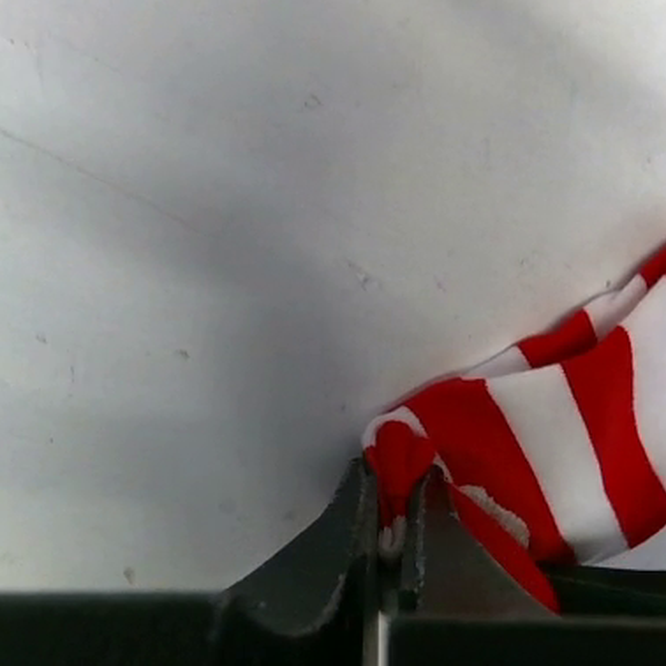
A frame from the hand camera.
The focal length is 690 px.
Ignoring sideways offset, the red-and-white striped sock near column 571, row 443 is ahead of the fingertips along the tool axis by 1.7 centimetres.
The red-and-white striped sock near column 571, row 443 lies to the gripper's right.
